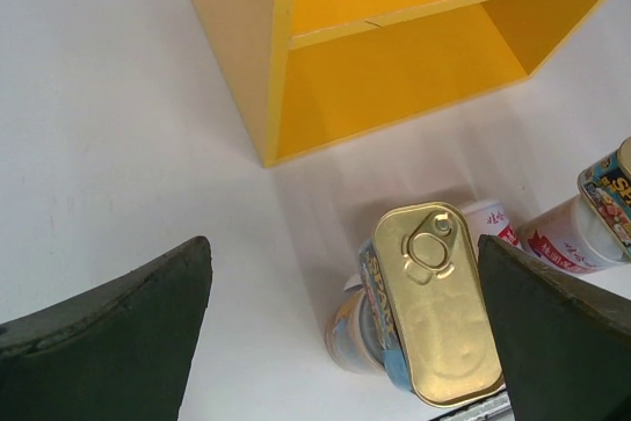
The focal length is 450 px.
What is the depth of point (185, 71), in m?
0.467
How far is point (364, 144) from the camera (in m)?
0.477
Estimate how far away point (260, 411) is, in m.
0.370
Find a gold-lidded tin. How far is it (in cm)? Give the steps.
Pixel: (420, 246)
Endpoints: (407, 206), (454, 405)
Span in pixels = √((454 − 407)² + (405 − 206)²) = 204 px
Physical span ≈ 10.1 cm
Depth = focal length × physical span / span in pixels = 450 × 10.1 / 204 = 22.3 cm
